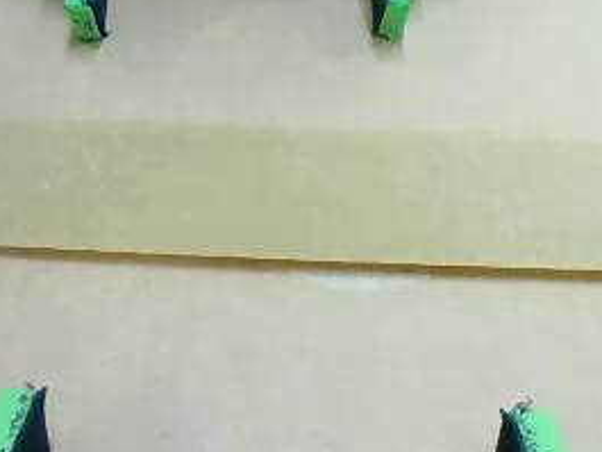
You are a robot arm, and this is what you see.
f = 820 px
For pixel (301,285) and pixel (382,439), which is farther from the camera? Pixel (301,285)
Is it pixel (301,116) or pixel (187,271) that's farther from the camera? Pixel (301,116)
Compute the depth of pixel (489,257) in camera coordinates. 18.6 centimetres
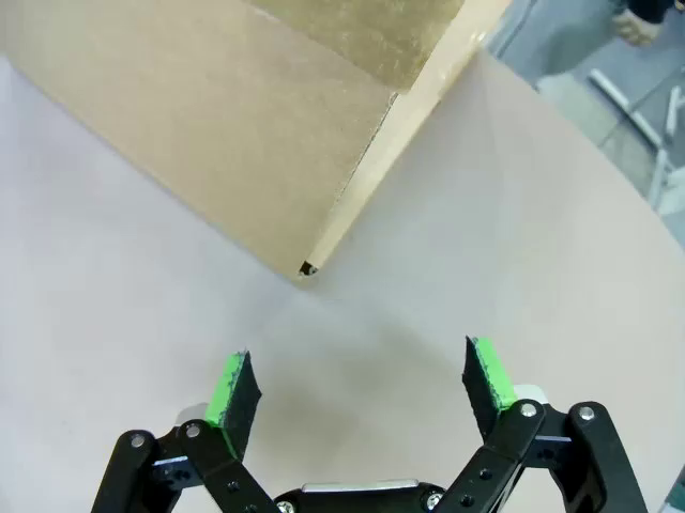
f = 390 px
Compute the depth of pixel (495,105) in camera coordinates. 28.3 centimetres
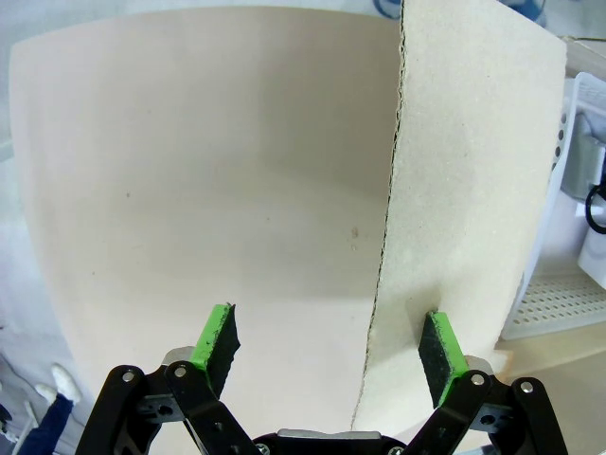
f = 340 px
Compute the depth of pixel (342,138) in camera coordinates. 24.9 centimetres
